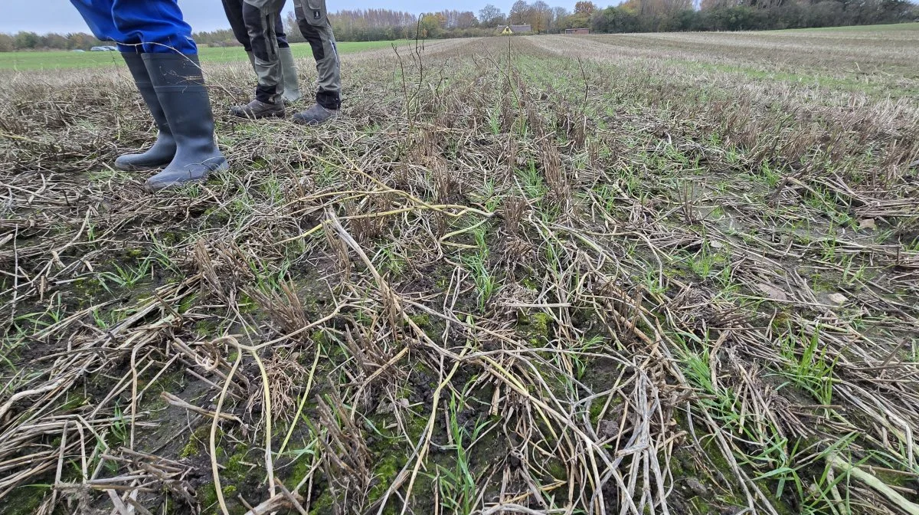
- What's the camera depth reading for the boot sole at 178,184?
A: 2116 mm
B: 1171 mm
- B: 1171 mm
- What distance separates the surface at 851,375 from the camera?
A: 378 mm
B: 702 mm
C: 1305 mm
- B: 702 mm
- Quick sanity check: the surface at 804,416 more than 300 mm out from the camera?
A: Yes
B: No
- A: Yes
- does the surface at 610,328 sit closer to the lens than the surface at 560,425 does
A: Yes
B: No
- B: No
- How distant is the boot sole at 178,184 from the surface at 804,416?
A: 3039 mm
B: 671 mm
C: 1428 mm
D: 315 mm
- C: 1428 mm
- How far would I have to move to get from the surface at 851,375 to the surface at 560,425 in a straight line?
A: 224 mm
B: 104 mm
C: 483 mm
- C: 483 mm
